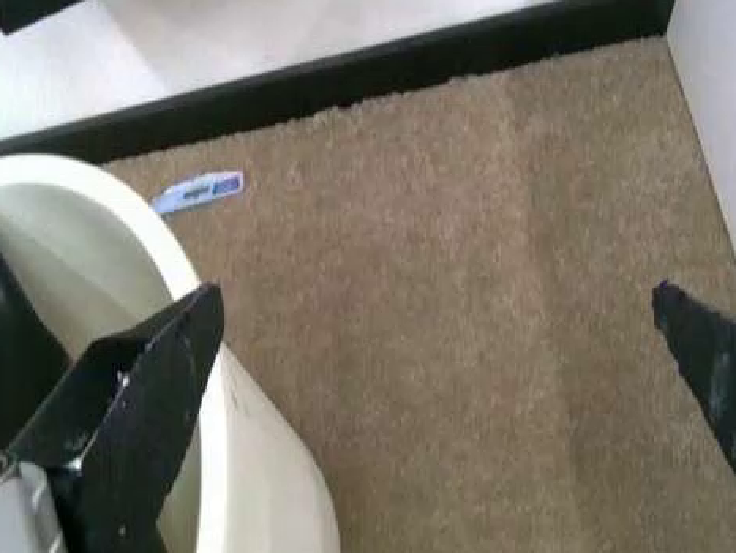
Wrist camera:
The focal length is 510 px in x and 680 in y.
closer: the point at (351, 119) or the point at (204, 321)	The point at (204, 321)
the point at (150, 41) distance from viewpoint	489 millimetres
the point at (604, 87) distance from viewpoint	489 millimetres
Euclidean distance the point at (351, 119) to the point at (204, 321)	445 millimetres
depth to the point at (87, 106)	536 millimetres
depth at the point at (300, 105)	538 millimetres
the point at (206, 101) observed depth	531 millimetres
